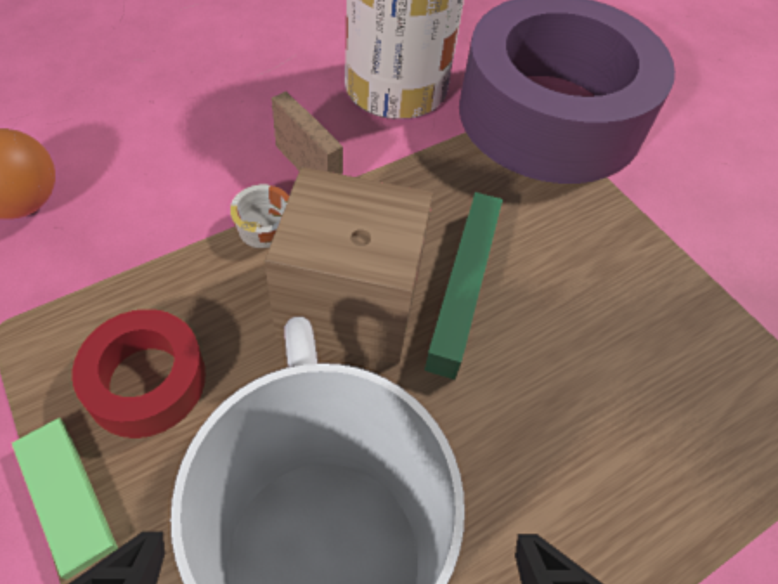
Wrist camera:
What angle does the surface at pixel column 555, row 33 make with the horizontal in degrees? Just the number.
90
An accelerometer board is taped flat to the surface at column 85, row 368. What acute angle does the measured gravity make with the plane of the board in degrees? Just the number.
90
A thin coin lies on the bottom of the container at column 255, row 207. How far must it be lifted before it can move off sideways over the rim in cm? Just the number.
1.2
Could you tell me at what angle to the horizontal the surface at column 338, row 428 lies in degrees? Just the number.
89
